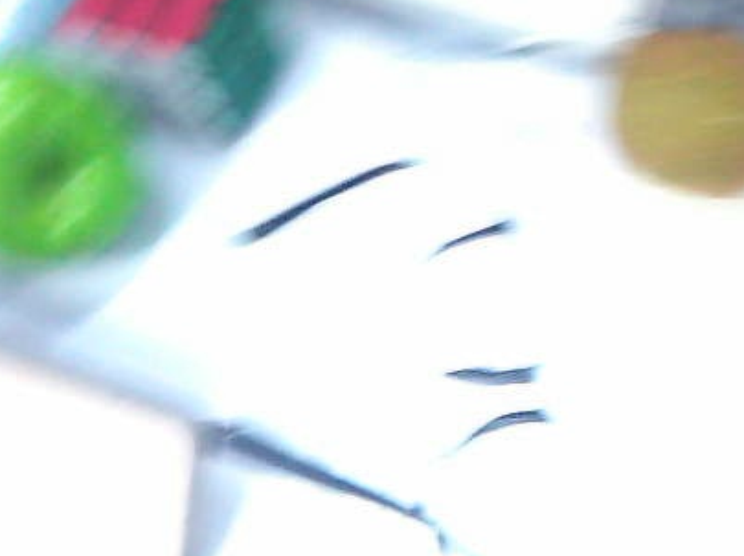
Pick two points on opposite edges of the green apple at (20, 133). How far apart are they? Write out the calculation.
Real size ≈ 7.1 cm
Endpoints: (7, 59), (43, 258)
Size in pixels = √((43 - 7)² + (258 - 59)²) = 202 px
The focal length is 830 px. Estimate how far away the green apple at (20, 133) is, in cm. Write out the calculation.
Distance = focal length × real size / size in pixels = 830 × 7.1 / 202 = 29.2 cm
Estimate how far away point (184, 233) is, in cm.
34.1
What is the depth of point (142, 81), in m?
0.34
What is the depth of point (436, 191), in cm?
33.8
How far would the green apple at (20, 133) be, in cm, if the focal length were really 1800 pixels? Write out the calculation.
Distance = focal length × real size / size in pixels = 1800 × 7.1 / 202 = 63.3 cm
